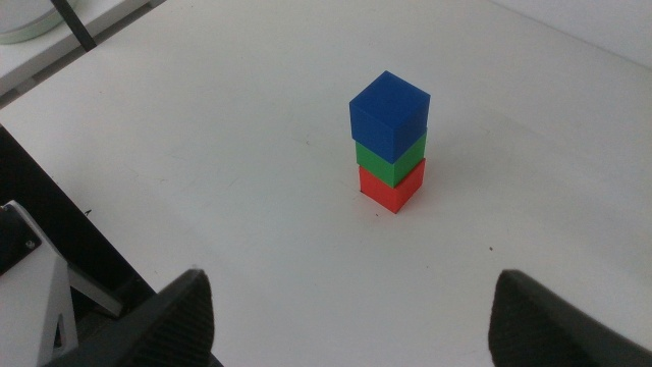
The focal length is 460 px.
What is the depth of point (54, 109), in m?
0.633
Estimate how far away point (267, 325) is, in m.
0.444
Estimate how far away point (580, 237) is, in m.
0.467
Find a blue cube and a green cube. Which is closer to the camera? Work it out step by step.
Blue cube: pixel (388, 108), depth ≈ 39.6 cm
Green cube: pixel (390, 172), depth ≈ 43.9 cm
Comparison: 39.6 < 43.9
Answer: blue cube
